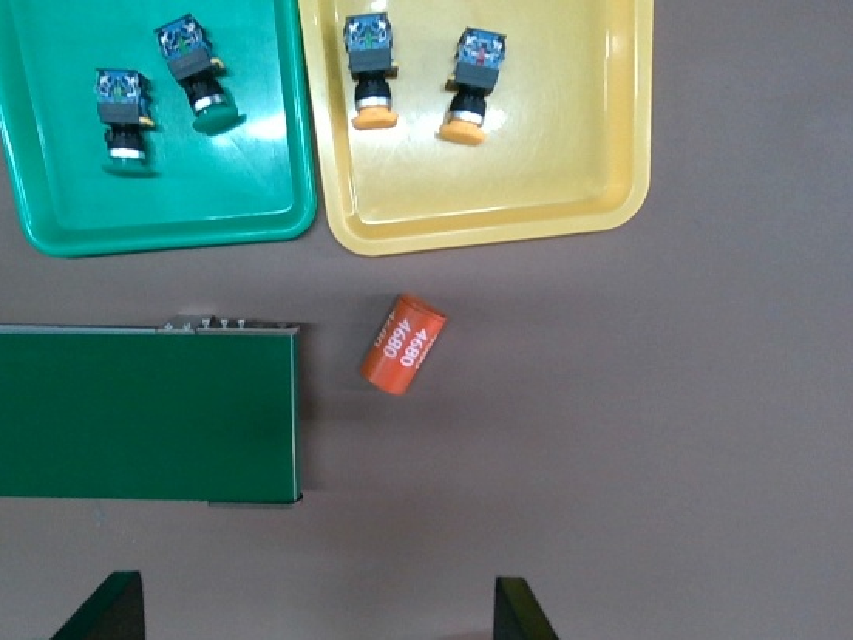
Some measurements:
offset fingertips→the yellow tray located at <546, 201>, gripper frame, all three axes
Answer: Right by 17.2 centimetres; up by 16.6 centimetres; forward by 37.1 centimetres.
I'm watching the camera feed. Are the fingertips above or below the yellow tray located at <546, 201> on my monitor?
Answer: Below.
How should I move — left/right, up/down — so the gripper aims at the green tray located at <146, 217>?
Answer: Left by 17.7 centimetres; up by 15.4 centimetres.
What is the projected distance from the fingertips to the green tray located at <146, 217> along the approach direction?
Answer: Roughly 38.2 centimetres.
